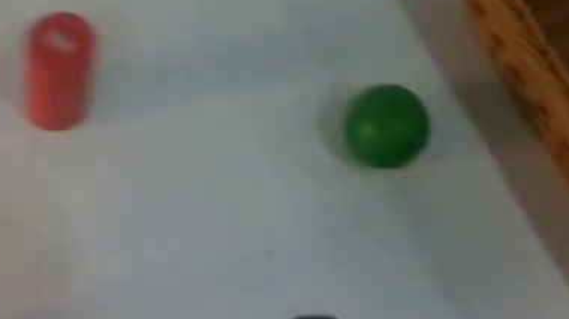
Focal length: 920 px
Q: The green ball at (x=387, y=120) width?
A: 1.6in
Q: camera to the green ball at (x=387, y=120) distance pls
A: 17.5in
